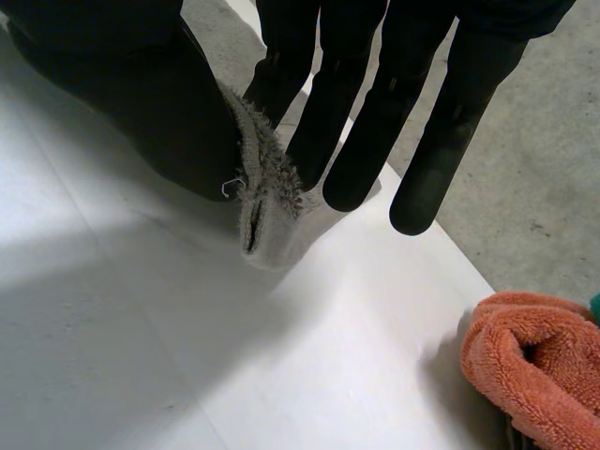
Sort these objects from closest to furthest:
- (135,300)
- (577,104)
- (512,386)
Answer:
(135,300)
(512,386)
(577,104)

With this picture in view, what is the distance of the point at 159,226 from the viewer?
6.71 inches

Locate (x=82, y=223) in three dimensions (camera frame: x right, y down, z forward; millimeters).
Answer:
(-85, 1, 145)

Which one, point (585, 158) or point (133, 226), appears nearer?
point (133, 226)

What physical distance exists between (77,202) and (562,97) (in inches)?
23.42

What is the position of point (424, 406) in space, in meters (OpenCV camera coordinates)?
(0.080, 0.116, 0.231)

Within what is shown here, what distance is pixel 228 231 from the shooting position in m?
0.202

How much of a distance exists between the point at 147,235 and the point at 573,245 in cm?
58.2

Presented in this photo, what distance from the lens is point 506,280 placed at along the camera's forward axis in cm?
56.7

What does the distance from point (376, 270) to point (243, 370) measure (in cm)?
18.0

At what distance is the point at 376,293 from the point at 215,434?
17.9cm

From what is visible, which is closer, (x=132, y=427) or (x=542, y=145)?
(x=132, y=427)

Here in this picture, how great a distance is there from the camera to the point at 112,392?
0.381 feet

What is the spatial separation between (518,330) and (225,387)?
160 millimetres

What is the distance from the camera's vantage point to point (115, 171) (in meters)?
0.175

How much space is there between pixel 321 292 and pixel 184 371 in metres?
0.114

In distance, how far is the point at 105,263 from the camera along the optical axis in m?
0.141

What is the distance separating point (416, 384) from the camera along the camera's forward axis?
0.789 ft

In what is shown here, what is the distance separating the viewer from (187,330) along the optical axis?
14.8 centimetres

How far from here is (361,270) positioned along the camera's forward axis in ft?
0.957

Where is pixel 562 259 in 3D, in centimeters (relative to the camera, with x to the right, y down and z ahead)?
(38.4, 5.4, 52.8)

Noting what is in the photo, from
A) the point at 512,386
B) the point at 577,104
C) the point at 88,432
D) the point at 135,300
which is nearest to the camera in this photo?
the point at 88,432
